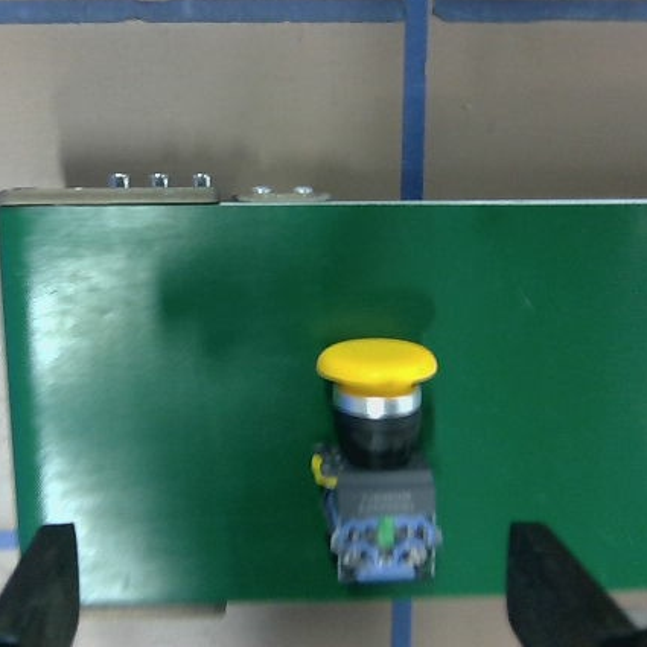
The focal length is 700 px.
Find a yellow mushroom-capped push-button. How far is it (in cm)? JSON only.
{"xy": [367, 366], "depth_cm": 25.5}
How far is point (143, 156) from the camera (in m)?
0.34
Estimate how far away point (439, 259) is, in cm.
27.1
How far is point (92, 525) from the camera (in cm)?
27.6
